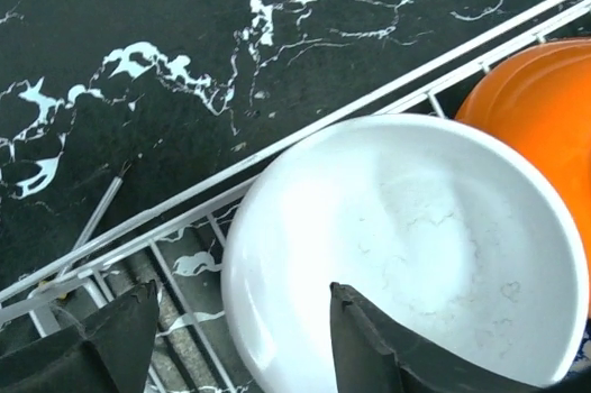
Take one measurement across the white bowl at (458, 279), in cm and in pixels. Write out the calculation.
Actual span ≈ 10.5 cm
Opposite edges: (227, 315), (571, 217)
Apparent span = √((571 − 227)² + (315 − 217)²) = 358 px
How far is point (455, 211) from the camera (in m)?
0.16
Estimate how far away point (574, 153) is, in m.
0.16
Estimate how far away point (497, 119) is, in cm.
17.5
